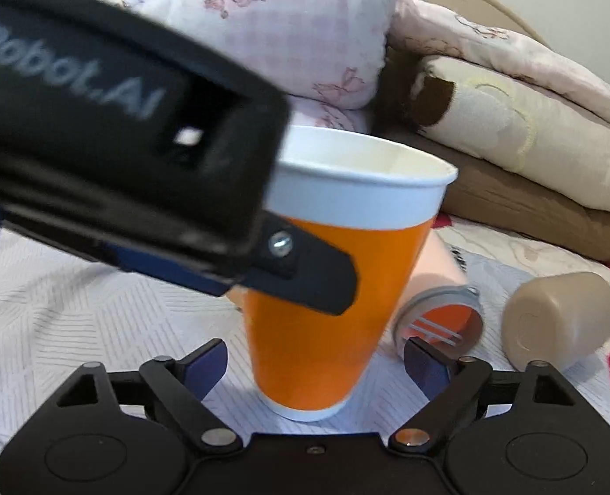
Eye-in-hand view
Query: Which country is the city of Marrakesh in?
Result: Marrakesh is in Morocco.
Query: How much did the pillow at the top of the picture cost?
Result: I can't tell the pillow's price from a photo.
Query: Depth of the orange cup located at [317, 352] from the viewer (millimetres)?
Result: Around 123 millimetres.
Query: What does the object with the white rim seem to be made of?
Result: It seems to be made of paper.
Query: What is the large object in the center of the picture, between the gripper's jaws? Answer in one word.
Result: Cup
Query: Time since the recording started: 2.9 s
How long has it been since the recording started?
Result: It has been 2.9 s since the recording started.
